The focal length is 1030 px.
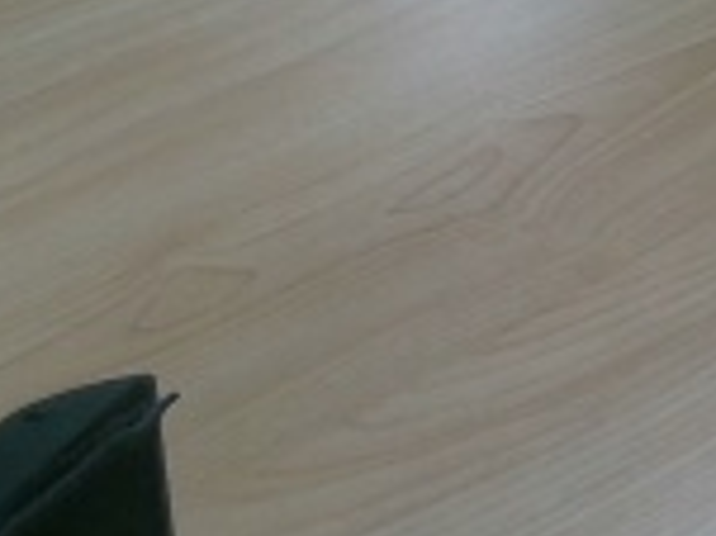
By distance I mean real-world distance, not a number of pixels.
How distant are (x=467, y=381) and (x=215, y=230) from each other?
3.05 inches

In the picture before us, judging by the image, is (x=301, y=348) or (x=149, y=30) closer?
(x=301, y=348)

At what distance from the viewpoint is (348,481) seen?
221 mm

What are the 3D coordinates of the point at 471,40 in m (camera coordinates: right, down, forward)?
(0.034, -0.066, 0.307)

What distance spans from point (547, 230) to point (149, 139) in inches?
4.31

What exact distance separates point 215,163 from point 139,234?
29 mm

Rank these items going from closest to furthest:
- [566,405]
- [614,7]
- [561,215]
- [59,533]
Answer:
1. [59,533]
2. [566,405]
3. [561,215]
4. [614,7]

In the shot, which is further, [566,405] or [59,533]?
[566,405]

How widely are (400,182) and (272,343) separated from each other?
0.190 ft

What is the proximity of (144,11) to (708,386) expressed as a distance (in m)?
0.20

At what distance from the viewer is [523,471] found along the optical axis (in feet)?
0.72

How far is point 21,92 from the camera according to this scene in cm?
30.6

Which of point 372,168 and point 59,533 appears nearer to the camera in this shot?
point 59,533

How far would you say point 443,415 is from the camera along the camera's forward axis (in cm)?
22.9

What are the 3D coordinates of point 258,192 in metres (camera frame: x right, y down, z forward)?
(-0.024, -0.019, 0.276)

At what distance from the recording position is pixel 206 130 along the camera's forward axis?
0.956ft

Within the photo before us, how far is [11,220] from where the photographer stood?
27.6cm

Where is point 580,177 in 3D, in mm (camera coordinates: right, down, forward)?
(60, -24, 271)

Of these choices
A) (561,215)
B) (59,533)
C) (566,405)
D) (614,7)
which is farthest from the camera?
(614,7)

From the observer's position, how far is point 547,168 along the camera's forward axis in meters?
0.27

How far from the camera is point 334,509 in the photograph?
21.8cm

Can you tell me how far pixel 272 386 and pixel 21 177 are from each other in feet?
0.31

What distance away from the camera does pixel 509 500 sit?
215mm
